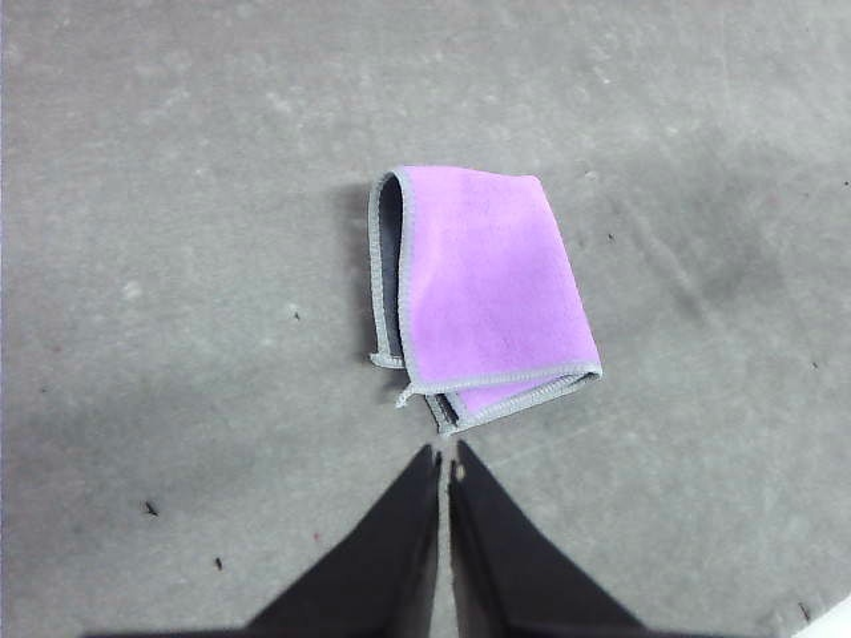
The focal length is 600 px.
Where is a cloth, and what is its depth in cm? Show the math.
Position in the image: (476, 305)
Opposite edges: (424, 166), (503, 414)
Size in the image = √((503 − 424)² + (414 − 166)²) = 260 px
Physical size ≈ 14.2 cm
Distance from the camera = focal length × physical size ÷ size in the image = 600 × 14.2 ÷ 260 = 32.8 cm
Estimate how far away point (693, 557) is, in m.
0.342
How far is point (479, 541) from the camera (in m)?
0.088
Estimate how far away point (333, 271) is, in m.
0.342
